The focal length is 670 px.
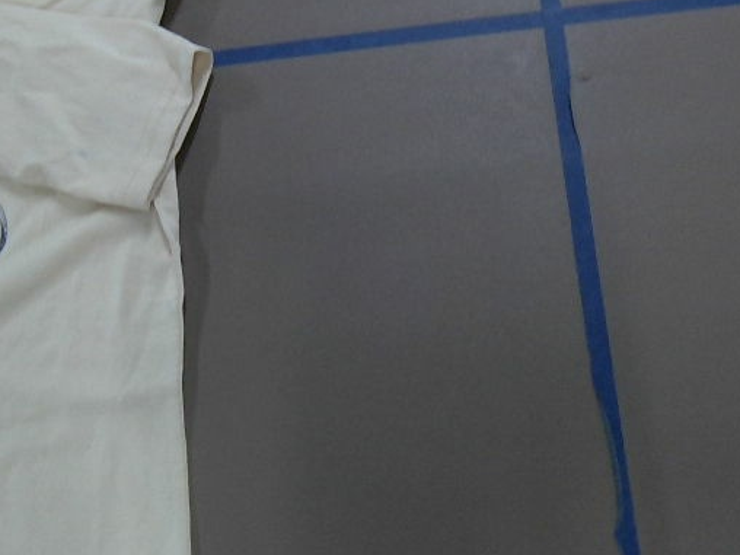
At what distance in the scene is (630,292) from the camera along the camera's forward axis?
12.27 inches

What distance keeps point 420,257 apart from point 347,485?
11.2 cm

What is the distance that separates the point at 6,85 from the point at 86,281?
131 millimetres

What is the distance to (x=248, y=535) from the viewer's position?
11.91 inches

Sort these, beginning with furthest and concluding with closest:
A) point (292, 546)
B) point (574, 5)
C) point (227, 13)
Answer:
point (227, 13), point (574, 5), point (292, 546)

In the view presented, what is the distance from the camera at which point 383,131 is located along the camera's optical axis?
13.64 inches

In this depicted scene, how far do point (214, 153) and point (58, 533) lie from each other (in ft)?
0.657

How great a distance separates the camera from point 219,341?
32.7 centimetres

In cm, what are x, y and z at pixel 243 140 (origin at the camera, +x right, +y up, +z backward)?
(-6.6, 7.2, -35.5)

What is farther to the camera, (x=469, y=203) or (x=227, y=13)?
(x=227, y=13)

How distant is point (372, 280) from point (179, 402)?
0.359ft

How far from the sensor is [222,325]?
32.9 centimetres

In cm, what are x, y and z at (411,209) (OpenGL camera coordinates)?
(2.1, 3.4, -33.4)

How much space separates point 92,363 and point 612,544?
254 millimetres

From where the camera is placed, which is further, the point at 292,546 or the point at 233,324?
the point at 233,324

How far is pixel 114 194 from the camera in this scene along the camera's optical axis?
0.351 meters

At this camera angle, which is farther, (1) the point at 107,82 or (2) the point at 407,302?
(1) the point at 107,82

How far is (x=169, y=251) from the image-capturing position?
343mm

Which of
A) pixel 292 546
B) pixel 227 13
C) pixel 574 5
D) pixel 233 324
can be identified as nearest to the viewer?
pixel 292 546

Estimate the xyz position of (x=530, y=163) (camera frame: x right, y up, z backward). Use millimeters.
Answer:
(79, 56, -333)

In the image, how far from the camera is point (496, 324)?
0.315 meters

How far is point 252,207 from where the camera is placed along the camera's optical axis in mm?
344

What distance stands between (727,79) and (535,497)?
22.3 cm
